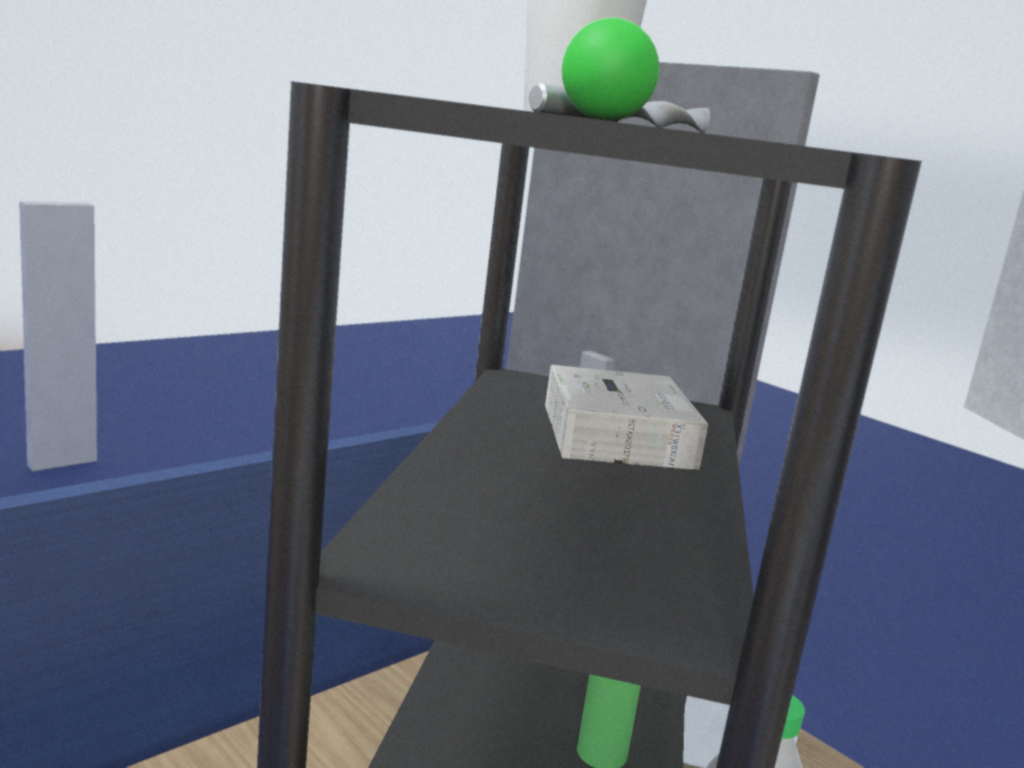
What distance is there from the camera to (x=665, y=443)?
1.536 ft

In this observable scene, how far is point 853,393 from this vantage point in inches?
10.12

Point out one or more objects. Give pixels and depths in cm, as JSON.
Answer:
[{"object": "cylinder", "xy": [607, 722], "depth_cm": 48.6}, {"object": "box", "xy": [624, 418], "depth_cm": 46.3}]

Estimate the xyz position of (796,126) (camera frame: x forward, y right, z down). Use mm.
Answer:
(2174, 676, -611)

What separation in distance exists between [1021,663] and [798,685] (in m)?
0.790

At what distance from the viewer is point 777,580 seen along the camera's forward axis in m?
0.276

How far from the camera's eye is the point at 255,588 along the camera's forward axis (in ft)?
2.812

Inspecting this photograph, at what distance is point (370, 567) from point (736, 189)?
2144mm

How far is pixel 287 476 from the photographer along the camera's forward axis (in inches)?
11.74

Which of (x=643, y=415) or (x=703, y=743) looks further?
(x=703, y=743)

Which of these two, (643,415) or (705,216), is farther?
(705,216)

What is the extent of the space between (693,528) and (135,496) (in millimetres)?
519

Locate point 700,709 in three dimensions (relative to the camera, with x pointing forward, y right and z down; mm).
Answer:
(830, 171, 295)

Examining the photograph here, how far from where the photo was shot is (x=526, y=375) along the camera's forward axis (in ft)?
1.991

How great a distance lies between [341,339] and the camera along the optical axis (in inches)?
210.07

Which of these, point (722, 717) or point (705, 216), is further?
point (705, 216)

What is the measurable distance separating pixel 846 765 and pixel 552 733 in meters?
0.412

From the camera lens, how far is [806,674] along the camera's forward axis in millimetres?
2540
